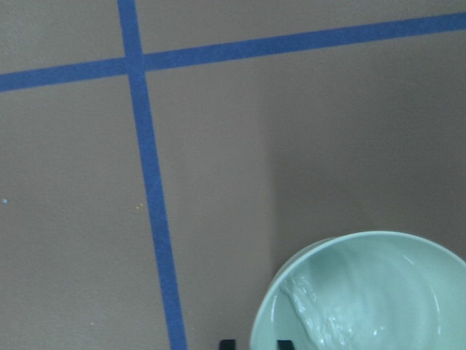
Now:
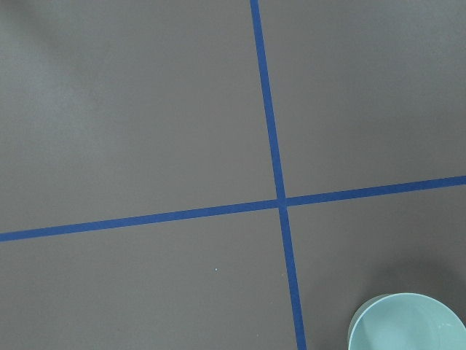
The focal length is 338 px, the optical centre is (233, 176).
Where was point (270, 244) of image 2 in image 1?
[113, 149]
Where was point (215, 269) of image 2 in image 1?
[5, 202]
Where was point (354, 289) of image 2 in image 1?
[277, 228]
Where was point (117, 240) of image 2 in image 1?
out of view
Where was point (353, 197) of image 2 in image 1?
[277, 52]
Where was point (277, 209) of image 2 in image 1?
[126, 77]
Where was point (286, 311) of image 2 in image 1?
[147, 276]
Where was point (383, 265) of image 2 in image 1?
[331, 183]
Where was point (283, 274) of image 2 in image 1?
[140, 206]
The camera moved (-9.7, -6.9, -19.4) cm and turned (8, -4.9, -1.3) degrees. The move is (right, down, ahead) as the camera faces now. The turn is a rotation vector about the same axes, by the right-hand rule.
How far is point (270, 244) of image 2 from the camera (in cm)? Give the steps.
In image 1: (113, 149)
Lens distortion: small
With the camera's turn undone = (113, 149) rotated by (-8, 4.9, 1.3) degrees = (145, 194)
Parallax in x = 145 − 270 = -125 px
Pixels from centre = 145 − 233 = -88 px
Depth = (focal length × move right − pixels from centre × move ahead) ÷ parallax = (338 × (-9.7) − (-88) × (-19.4)) ÷ (-125) = (-3278.6 − 1707.2) ÷ (-125) = -4985.8 ÷ (-125) = 39.9 cm
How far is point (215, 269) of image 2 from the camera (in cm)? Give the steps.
In image 1: (5, 202)
Lens distortion: small
With the camera's turn undone = (5, 202) rotated by (-8, 4.9, 1.3) degrees = (40, 243)
Parallax in x = 40 − 215 = -175 px
Pixels from centre = 40 − 233 = -193 px
Depth = (focal length × move right − pixels from centre × move ahead) ÷ parallax = (338 × (-9.7) − (-193) × (-19.4)) ÷ (-175) = (-3278.6 − 3744.2) ÷ (-175) = -7022.8 ÷ (-175) = 40.1 cm
